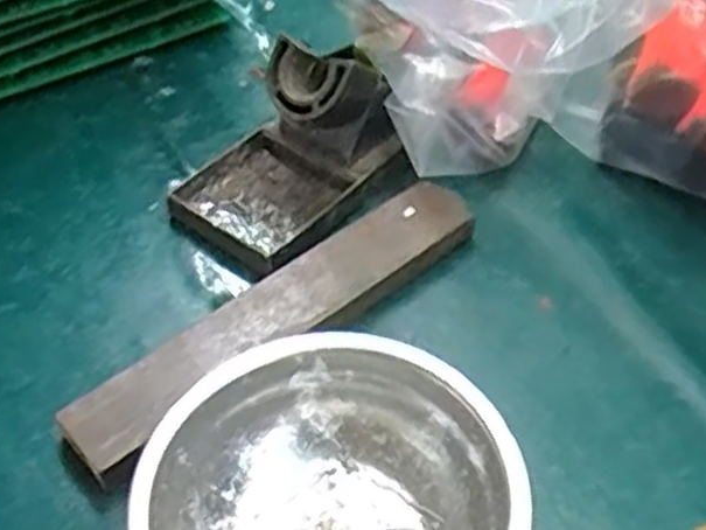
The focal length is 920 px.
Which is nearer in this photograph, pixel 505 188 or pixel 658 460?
pixel 658 460

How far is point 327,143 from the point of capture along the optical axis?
443mm

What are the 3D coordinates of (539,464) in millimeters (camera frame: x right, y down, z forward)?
(71, 75, 349)

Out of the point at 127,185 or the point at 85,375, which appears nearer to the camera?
the point at 85,375

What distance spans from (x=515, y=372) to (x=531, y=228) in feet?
0.285

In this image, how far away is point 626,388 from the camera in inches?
14.59

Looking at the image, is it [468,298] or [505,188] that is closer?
[468,298]

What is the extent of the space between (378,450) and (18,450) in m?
0.143

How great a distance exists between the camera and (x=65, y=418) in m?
0.352

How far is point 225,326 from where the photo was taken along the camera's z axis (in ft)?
1.240

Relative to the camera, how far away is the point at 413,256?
405 millimetres

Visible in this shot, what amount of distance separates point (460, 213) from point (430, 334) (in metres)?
0.063

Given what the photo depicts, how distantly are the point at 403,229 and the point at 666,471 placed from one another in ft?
0.489

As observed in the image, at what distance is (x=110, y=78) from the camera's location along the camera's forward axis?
520mm

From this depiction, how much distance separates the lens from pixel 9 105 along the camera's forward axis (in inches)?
19.82

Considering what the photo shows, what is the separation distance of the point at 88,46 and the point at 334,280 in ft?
0.755

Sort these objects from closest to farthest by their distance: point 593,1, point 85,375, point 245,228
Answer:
1. point 593,1
2. point 85,375
3. point 245,228

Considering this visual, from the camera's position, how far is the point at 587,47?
0.327 meters

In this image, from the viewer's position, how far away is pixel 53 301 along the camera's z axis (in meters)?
0.410

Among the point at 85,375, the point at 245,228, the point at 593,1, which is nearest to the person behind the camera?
the point at 593,1

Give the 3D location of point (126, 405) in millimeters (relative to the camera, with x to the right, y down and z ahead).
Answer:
(-88, 55, 354)

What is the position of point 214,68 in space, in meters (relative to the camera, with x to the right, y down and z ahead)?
(-0.080, -0.113, 0.524)

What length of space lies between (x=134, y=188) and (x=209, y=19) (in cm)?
14.2
